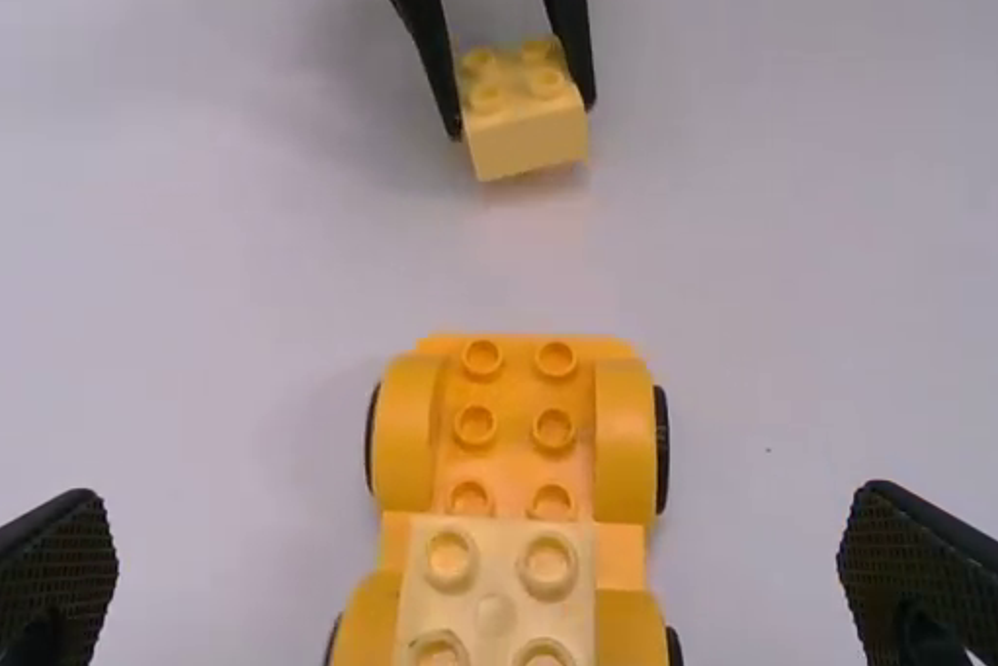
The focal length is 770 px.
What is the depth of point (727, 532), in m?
0.162
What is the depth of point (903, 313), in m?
0.190
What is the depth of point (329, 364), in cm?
19.7
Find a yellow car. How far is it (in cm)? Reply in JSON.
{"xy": [518, 454], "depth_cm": 15.5}
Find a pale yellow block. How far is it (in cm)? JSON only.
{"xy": [495, 604], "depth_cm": 12.1}
